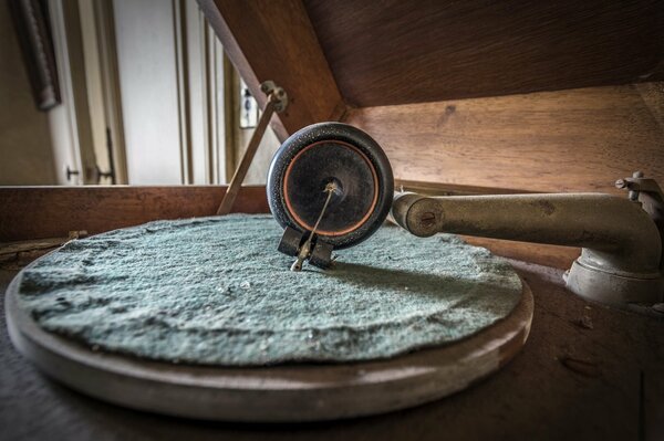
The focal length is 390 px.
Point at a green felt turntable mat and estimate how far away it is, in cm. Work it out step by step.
Pixel: (261, 294)
Edge pixels: (18, 290), (518, 298)
Size in the image = √((518 − 18)² + (298 − 290)²) = 500 px
Real size ≈ 31.1 cm
Distance = focal length × real size ÷ size in the image = 390 × 31.1 ÷ 500 = 24.3 cm
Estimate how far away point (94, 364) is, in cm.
16.7
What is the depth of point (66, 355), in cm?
17.2
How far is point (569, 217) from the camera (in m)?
0.28
